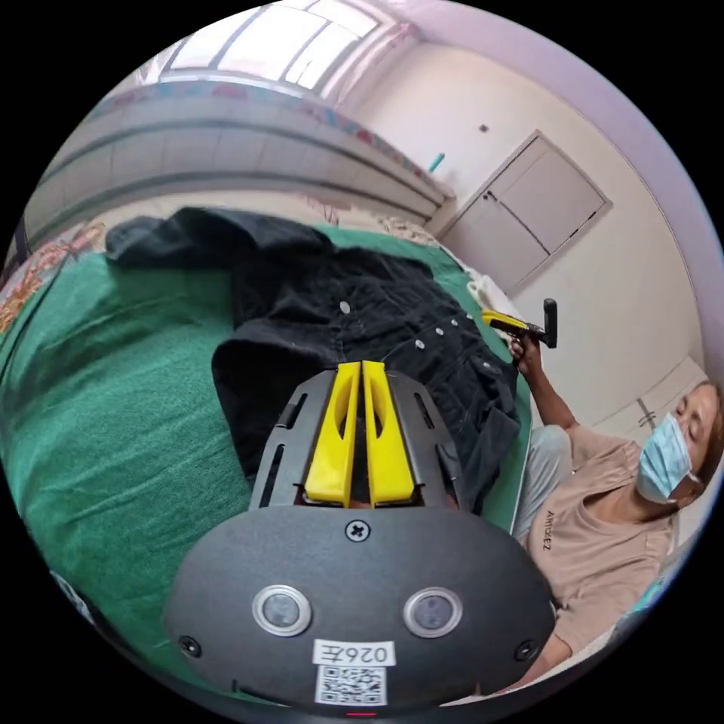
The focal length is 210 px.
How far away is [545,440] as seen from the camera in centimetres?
44.7

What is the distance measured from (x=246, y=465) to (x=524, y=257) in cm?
275.3

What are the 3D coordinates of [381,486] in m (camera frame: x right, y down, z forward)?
(0.006, 0.039, 0.064)

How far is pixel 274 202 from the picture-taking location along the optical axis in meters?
0.44

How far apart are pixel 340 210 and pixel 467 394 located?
0.69 metres

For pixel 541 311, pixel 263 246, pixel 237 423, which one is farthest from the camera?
pixel 541 311

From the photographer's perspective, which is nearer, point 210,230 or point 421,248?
point 210,230

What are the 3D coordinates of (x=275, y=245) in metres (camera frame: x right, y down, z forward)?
(-0.125, -0.173, 0.255)

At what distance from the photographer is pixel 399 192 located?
1432 mm

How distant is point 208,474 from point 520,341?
600mm

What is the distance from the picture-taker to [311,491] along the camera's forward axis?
0.06 m

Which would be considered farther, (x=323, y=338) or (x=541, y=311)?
(x=541, y=311)

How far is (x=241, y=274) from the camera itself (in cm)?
23.7

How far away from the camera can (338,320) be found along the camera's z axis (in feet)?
1.05

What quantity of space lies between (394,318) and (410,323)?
0.138 ft

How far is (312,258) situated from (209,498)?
0.36m

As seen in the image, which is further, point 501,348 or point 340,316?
point 501,348

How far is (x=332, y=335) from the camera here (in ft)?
0.95

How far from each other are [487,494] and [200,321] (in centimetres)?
51.8

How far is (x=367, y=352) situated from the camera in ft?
1.03

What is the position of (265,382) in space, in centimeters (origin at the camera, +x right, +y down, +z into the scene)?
(-10.1, 1.5, 20.4)

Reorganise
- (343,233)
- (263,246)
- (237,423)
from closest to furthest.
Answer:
(237,423) → (263,246) → (343,233)

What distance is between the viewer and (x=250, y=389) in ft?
0.62
